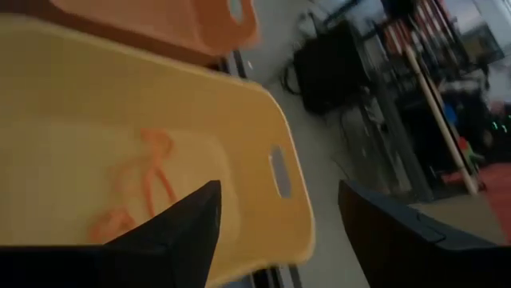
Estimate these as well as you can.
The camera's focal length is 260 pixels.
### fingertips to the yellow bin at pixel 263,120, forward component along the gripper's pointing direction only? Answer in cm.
13.9 centimetres ahead.

